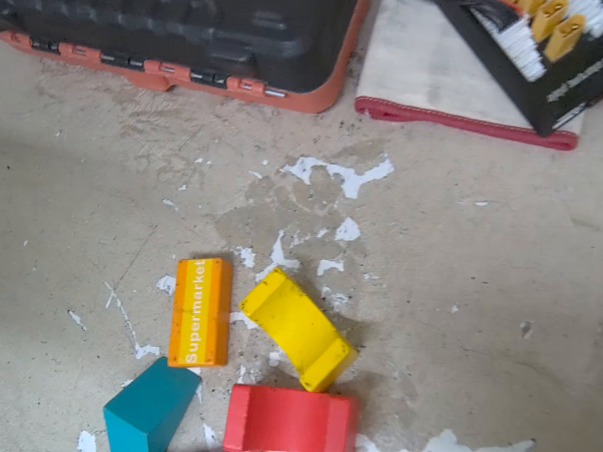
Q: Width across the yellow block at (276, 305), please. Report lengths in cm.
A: around 3 centimeters
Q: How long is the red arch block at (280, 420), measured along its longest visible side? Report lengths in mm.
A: around 63 millimeters
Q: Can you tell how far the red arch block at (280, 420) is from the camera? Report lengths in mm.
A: around 213 millimeters
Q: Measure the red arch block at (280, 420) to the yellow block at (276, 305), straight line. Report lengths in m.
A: around 0.06 meters
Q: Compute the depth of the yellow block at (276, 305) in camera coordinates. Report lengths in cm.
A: around 22 centimeters
